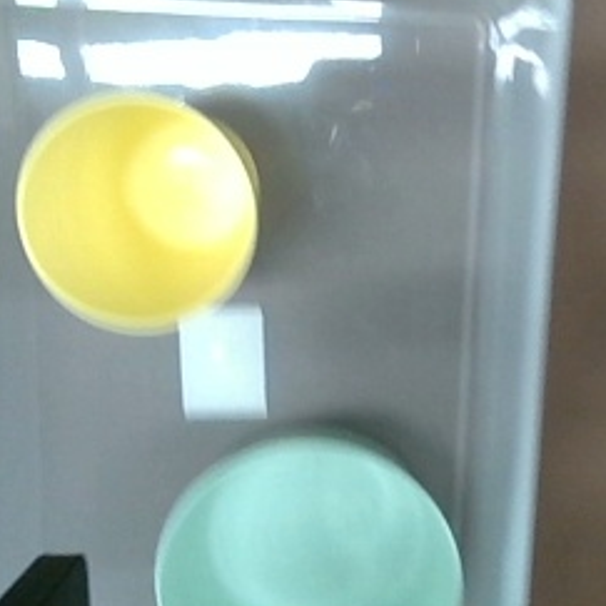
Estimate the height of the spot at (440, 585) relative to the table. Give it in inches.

1.4 in.

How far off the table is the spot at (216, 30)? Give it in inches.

0.0 in.

